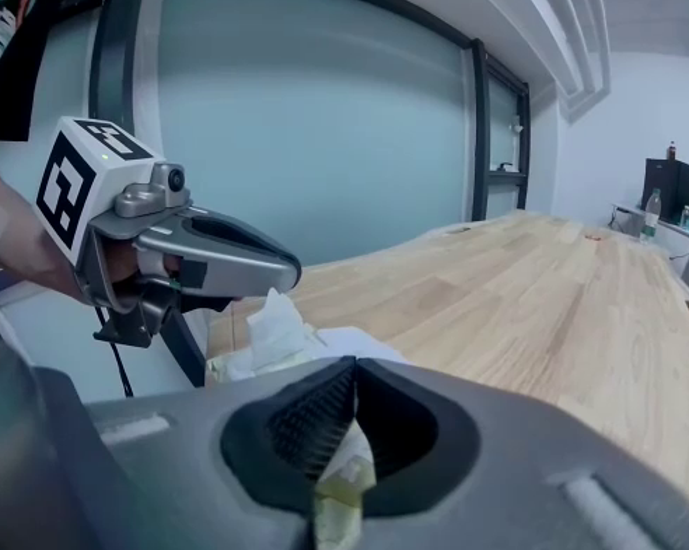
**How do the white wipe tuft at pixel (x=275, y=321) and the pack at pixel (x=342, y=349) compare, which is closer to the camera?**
white wipe tuft

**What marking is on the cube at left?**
It has black-and-white square marker patterns on its faces.

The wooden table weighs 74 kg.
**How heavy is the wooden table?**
The wooden table weighs 74 kg.

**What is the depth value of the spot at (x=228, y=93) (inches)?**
19.7

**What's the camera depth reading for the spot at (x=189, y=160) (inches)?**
21.2

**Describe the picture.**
A gripper in the foreground pinches a whitish, yellowish piece of material beside a wooden table, while a hand-held grey gripper with a cube on it reaches in from the left in front of frosted glass panels.

